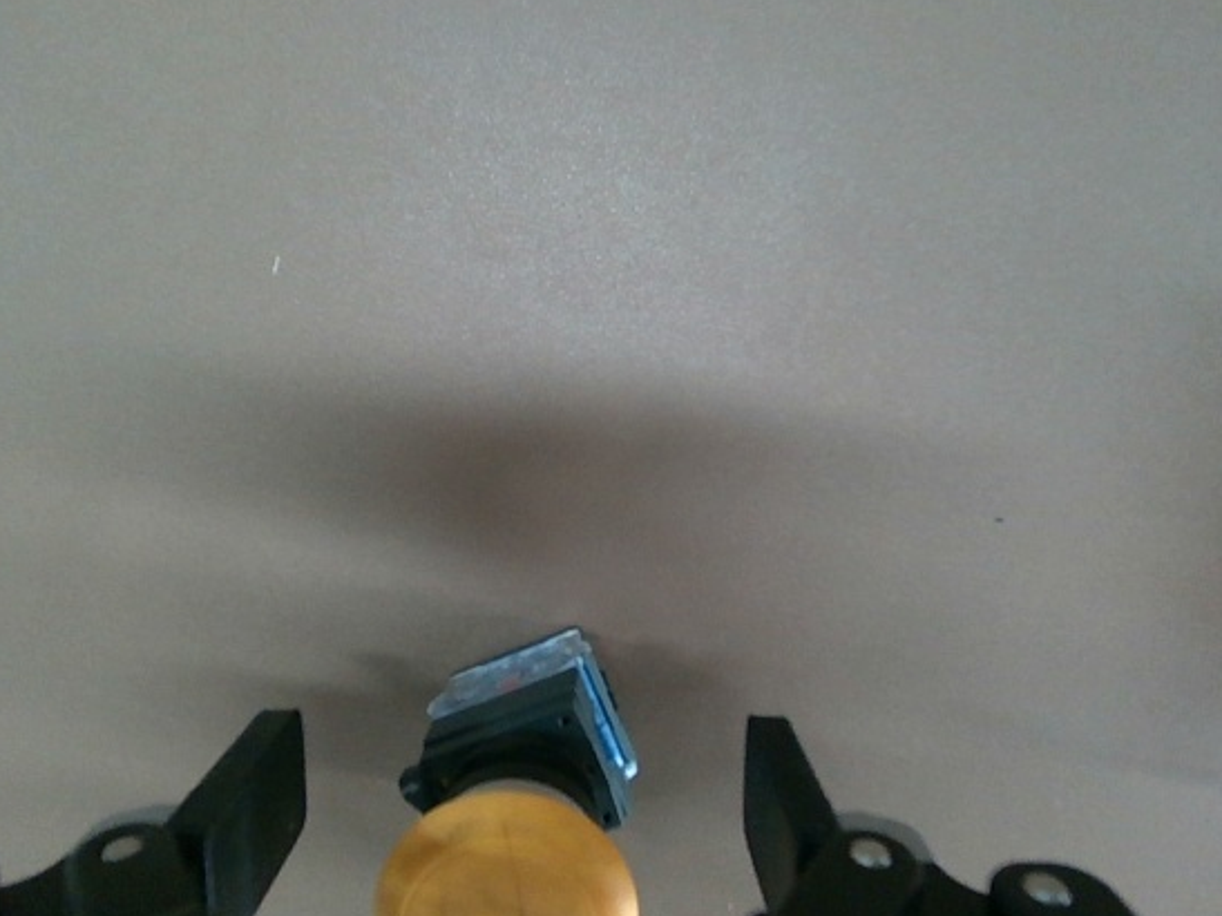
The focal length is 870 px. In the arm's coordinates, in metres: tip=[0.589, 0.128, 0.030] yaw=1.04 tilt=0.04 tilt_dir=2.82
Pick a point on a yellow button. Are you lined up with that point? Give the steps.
Yellow button: at (510, 876)
Spot straight below the gripper: (531, 747)
Offset right in the image ~ -0.001 m
Offset up in the image ~ 0.003 m
Image right, in the arm's axes = (cos(yaw), sin(yaw)) = (cos(1.04), sin(1.04)) = (0.506, 0.862)
Image up, in the arm's axes = (-sin(yaw), cos(yaw)) = (-0.862, 0.506)
Move = offset right * image right + offset up * image up = -0.001 * (0.506, 0.862) + 0.003 * (-0.862, 0.506) = (-0.003, 0.001) m
Target = tip + move = (0.589, 0.128) + (-0.003, 0.001) = (0.586, 0.129) m
Distance to move = sqrt((-0.003)**2 + 0.001**2) = 0.003 m
Lined up (within 0.02 m)? 0.003 < 0.02, so yes
